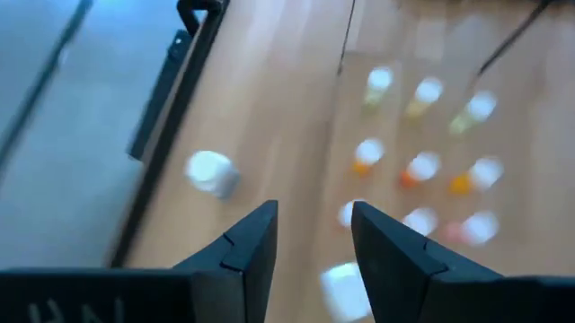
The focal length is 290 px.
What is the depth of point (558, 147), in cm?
42.7
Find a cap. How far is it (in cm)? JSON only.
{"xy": [429, 88], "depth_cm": 37.8}
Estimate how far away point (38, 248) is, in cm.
124.1
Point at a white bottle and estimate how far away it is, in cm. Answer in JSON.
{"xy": [212, 173], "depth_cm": 34.9}
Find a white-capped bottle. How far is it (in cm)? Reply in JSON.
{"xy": [480, 107], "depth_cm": 33.9}
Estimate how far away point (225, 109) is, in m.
0.467
